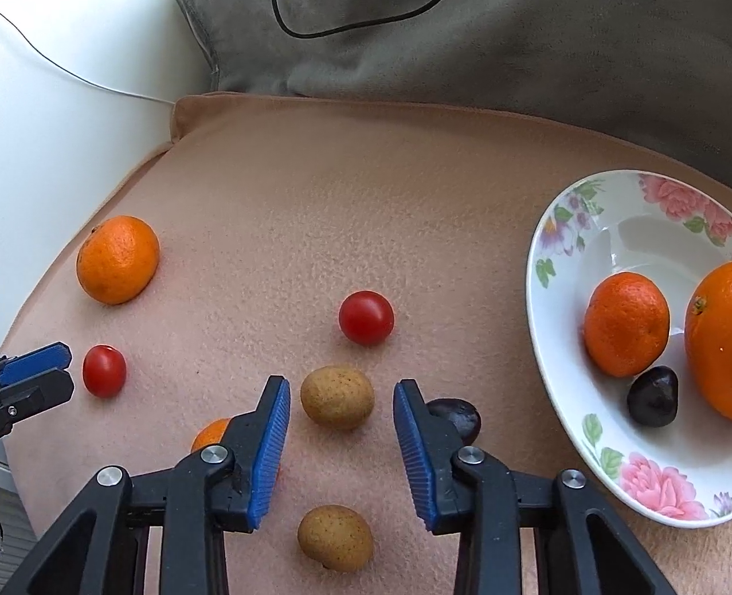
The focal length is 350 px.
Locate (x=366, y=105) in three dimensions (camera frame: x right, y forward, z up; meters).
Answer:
(0.003, 0.286, 0.173)

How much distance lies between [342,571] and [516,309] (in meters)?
0.133

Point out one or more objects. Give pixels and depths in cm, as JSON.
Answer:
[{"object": "floral plate", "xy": [616, 205], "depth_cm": 14.9}, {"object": "peach blanket", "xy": [335, 211], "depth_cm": 22.1}, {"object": "longan", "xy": [336, 396], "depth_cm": 12.8}]

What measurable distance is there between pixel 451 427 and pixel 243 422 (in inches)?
2.27

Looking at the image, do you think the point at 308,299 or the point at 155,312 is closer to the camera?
the point at 308,299

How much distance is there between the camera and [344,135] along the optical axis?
273mm

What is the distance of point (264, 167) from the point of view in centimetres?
27.6

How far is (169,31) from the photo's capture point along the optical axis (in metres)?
0.291

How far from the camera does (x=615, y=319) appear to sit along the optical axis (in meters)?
0.107

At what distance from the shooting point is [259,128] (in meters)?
0.324

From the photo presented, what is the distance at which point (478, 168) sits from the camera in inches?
8.45

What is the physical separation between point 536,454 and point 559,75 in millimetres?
219

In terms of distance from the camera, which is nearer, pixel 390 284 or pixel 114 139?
pixel 390 284

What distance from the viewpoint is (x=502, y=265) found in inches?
6.74

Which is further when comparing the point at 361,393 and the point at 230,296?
the point at 230,296

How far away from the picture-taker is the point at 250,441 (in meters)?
0.081

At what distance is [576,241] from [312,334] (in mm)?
137

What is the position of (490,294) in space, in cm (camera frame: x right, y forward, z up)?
(6.0, 16.4, 0.2)
